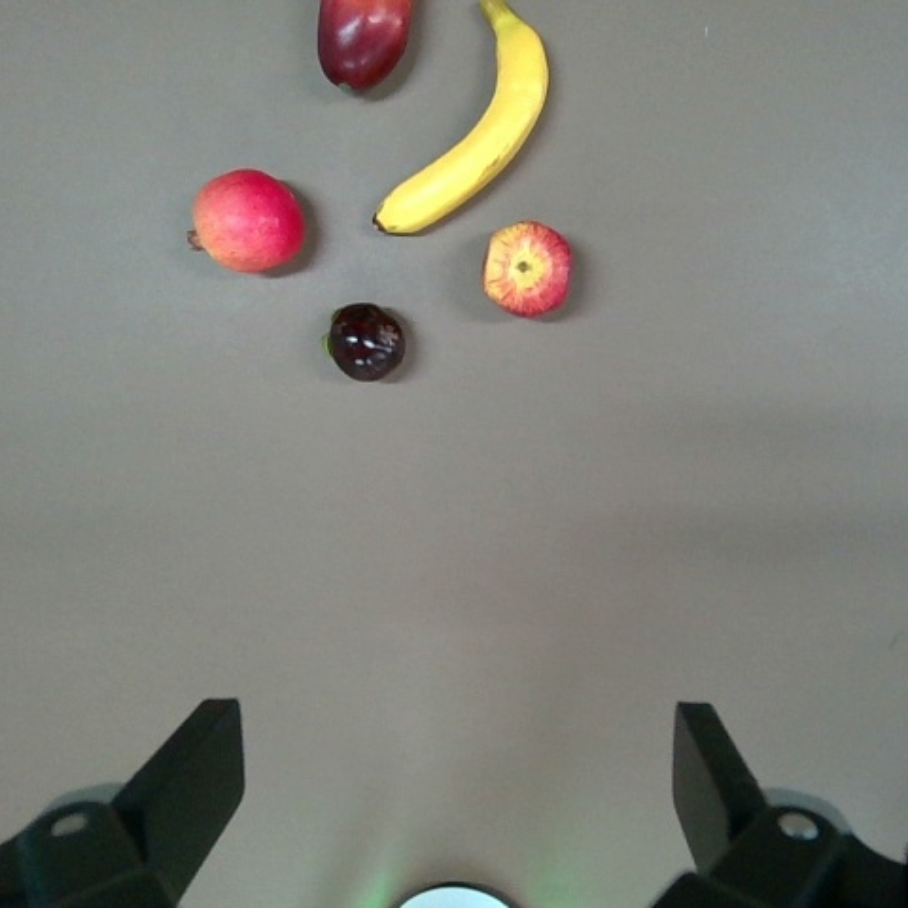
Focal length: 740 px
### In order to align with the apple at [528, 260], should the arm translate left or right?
Right

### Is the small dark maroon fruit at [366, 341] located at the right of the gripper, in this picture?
No

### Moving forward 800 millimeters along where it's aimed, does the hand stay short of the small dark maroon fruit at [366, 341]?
No

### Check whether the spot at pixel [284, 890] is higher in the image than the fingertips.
No

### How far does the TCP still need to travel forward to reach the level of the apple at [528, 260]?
38.2 centimeters

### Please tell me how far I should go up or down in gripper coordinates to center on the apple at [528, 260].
Up by 17.5 centimeters

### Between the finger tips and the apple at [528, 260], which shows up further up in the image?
The apple at [528, 260]

